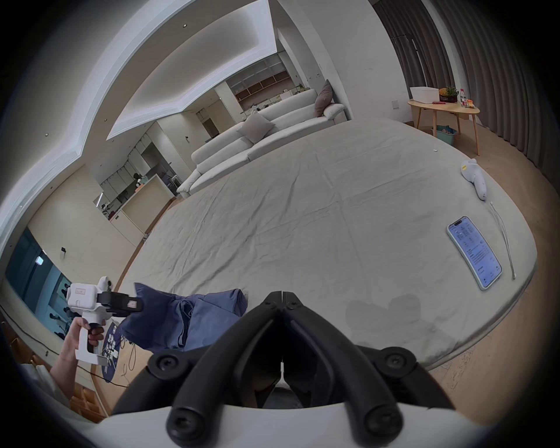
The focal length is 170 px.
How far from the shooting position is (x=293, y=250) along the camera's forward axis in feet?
1.243

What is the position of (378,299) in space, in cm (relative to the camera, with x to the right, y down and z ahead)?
(16.2, 12.3, 22.3)

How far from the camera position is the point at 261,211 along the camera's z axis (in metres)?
0.552

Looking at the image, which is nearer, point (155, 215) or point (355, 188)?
point (355, 188)

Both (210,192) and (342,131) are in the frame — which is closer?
(342,131)

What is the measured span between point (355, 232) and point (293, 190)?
0.286m

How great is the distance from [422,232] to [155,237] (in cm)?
146.8

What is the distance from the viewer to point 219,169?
7.273 feet

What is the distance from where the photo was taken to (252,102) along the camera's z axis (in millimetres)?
4598

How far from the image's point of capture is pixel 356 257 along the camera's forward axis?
0.293 meters

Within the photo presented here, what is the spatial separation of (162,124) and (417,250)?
19.743ft

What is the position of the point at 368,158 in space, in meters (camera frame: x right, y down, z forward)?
(0.303, -0.224, 0.488)

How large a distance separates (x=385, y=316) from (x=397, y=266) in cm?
9.3

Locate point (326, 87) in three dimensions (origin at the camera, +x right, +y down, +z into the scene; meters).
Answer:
(0.571, -1.657, 1.522)

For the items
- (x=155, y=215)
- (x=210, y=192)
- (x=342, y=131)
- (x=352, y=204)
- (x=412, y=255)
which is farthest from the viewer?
(x=155, y=215)

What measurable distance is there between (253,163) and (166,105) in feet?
17.703

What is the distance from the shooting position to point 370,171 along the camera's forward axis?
0.438 metres

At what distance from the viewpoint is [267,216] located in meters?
0.517

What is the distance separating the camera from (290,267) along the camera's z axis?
351 millimetres

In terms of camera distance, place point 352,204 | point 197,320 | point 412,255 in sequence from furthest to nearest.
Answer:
point 352,204 → point 197,320 → point 412,255

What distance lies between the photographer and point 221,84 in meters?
4.067

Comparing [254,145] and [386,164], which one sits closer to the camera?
[386,164]

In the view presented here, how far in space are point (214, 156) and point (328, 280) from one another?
2.820 metres
